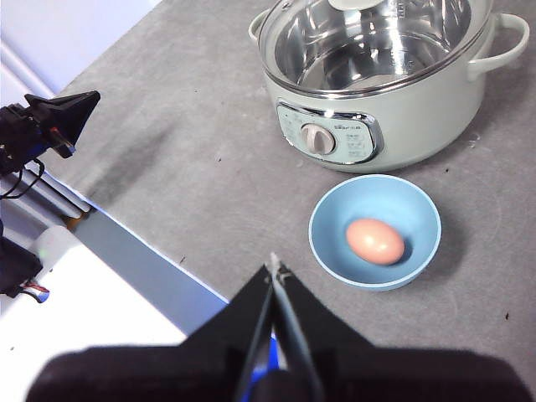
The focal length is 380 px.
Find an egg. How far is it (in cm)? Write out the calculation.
Position in the image: (371, 238)
Edges: (347, 227), (402, 255)
Size in pixels = sqrt((402 - 347)^2 + (255 - 227)^2) = 62 px
Real size: about 5.8 cm
Depth = focal length * real size / size in pixels = 380 * 5.8 / 62 = 35.5 cm
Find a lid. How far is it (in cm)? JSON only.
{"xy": [322, 50], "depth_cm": 50.1}
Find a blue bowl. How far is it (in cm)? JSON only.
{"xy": [391, 200], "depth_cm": 39.6}
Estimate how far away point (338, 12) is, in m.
0.479
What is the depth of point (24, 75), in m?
1.363
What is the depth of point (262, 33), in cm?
45.1
